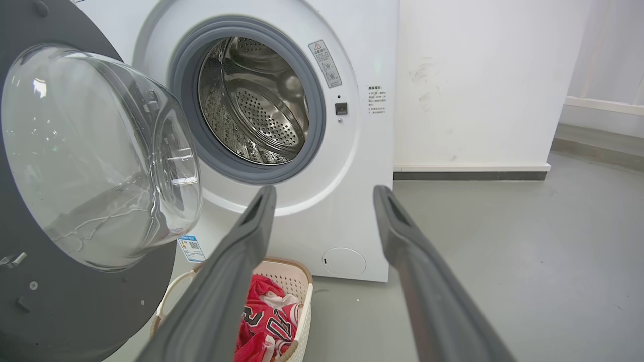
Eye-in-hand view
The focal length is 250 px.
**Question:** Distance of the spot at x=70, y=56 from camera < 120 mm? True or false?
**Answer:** False

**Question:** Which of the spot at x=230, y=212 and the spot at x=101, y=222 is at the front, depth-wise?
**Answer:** The spot at x=230, y=212 and the spot at x=101, y=222 differ in depth, and the closer of them is the spot at x=101, y=222.

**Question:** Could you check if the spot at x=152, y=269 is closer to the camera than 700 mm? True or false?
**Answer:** True

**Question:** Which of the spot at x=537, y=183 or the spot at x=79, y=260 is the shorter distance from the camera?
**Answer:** Looking at the spot at x=537, y=183 and the spot at x=79, y=260, what sits nearer the lens is the spot at x=79, y=260.

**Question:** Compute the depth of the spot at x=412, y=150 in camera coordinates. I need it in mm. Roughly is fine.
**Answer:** The z-distance from the camera to the spot at x=412, y=150 is 1058 mm.

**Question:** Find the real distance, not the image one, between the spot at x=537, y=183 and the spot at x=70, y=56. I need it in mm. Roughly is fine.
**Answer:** The vector from the spot at x=537, y=183 to the spot at x=70, y=56 has a length of 1396 mm.

